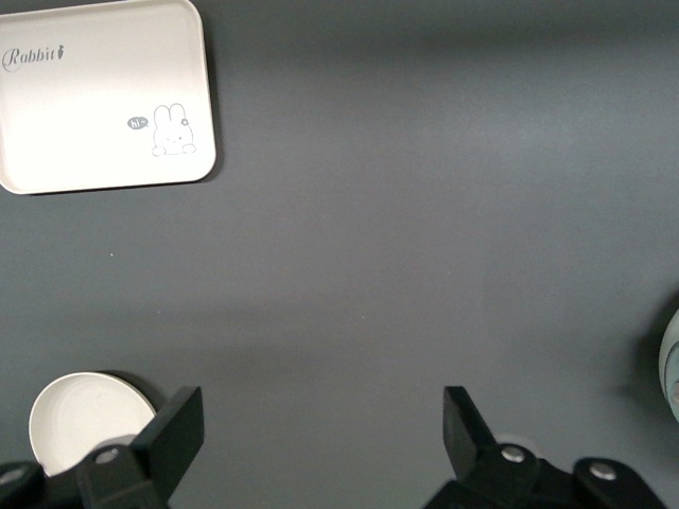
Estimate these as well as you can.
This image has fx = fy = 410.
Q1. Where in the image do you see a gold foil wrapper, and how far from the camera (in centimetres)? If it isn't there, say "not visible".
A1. not visible

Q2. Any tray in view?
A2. yep

